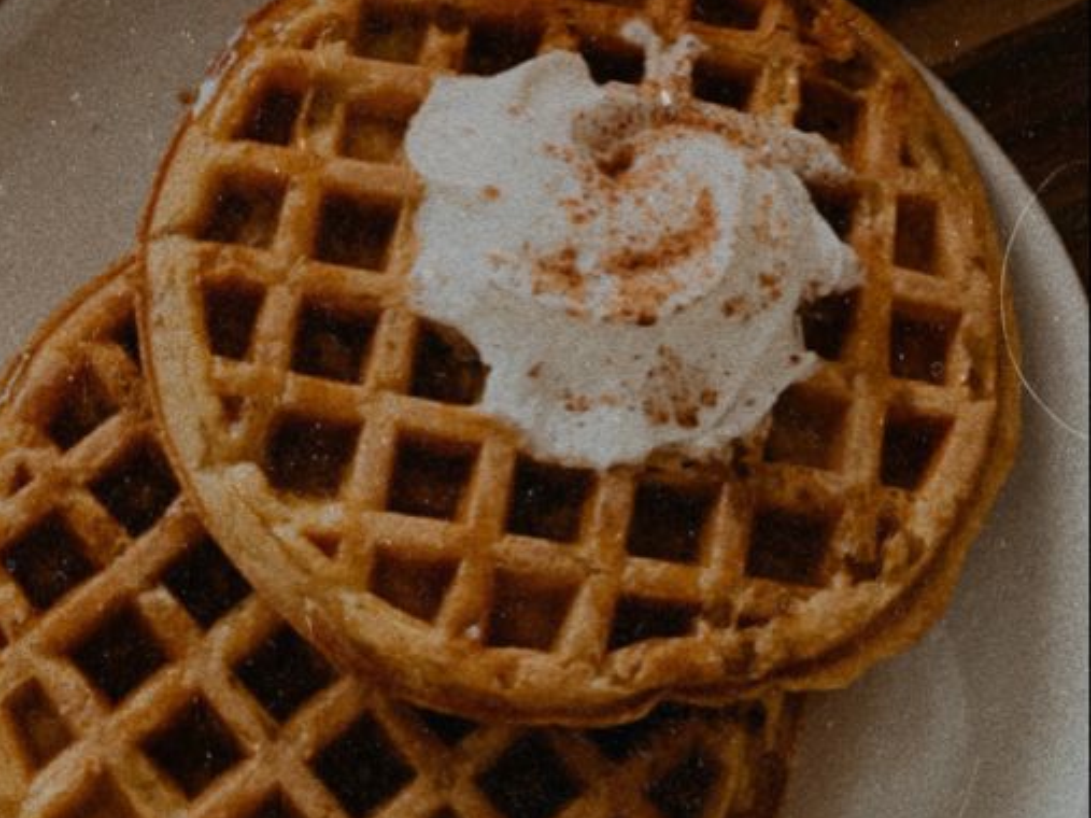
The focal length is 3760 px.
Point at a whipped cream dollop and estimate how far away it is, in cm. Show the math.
Pixel: (622, 252)
Edge pixels: (416, 117), (808, 371)
Span in pixels = √((808 − 416)² + (371 − 117)²) = 467 px
Actual span ≈ 5.8 cm
Depth = focal length × actual span / span in pixels = 3760 × 5.8 / 467 = 46.7 cm
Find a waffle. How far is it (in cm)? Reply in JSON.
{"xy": [289, 780], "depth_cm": 46.6}
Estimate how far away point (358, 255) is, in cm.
48.9
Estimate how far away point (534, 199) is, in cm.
47.1
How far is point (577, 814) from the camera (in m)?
0.469
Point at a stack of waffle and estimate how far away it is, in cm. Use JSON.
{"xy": [405, 569], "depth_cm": 46.4}
